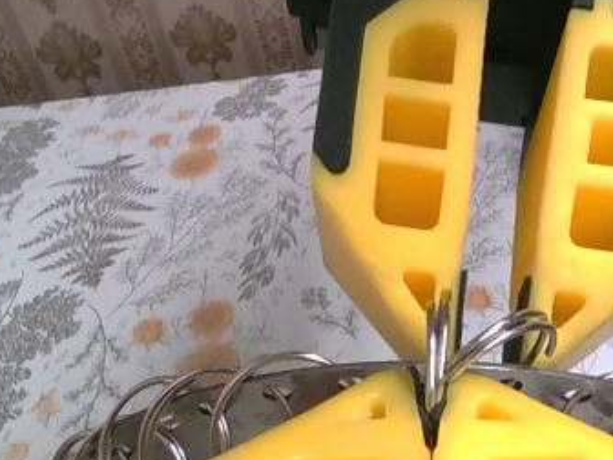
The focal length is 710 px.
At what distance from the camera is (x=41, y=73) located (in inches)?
30.71

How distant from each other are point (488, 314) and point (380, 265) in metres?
0.325

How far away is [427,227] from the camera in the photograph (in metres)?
0.117

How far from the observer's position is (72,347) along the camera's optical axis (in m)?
0.471

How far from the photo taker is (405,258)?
107mm

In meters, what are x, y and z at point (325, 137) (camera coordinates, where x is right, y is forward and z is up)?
(0.003, 0.113, 0.015)

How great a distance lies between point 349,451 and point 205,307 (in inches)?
15.97

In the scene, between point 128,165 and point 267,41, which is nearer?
point 128,165

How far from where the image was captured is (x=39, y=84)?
0.789 metres

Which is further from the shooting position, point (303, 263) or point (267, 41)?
point (267, 41)

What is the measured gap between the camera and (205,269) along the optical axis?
500mm

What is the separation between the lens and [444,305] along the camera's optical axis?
105mm

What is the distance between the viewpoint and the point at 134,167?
2.012 feet

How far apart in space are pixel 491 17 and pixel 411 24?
0.122 feet

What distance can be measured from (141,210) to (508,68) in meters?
0.445

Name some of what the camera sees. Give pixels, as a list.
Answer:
- keyring (290, 404)

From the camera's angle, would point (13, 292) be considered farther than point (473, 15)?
Yes

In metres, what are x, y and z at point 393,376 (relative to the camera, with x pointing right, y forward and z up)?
(0.011, 0.090, -0.018)
